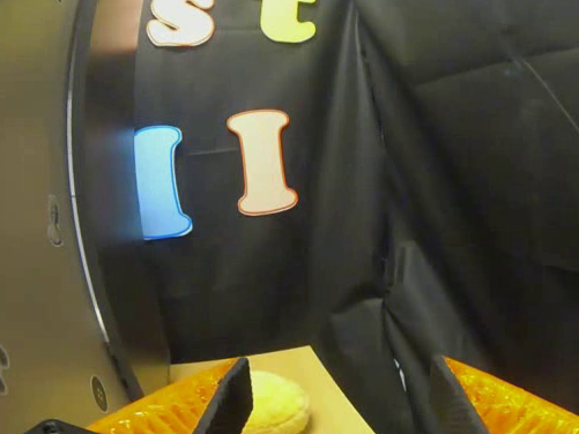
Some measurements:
Next: depth of the point at (324, 163) minus depth of the point at (151, 73).
158 mm.
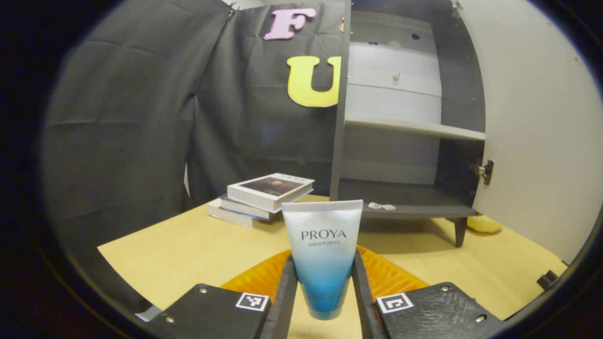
Next: depth of the small scrap at pixel (384, 206) minus depth of the tube at pixel (323, 256).
276 mm.
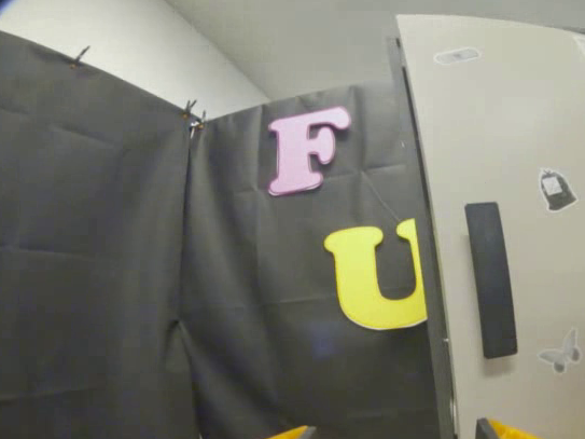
Next: depth of the point at (310, 186) minus depth of the cabinet door at pixel (572, 273).
907 mm.
